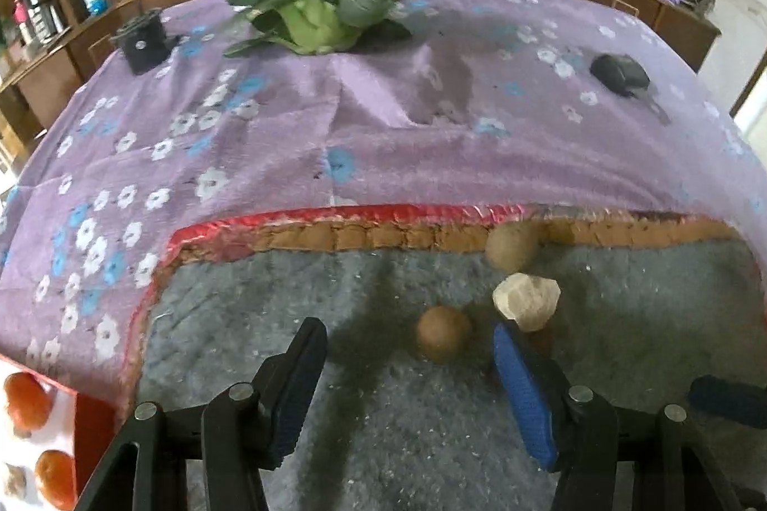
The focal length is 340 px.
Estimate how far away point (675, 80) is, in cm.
29.2
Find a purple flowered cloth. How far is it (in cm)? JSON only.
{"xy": [488, 107], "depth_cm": 22.4}
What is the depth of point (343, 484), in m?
0.10
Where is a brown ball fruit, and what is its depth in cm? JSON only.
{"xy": [442, 329], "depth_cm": 12.5}
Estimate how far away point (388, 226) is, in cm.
15.6
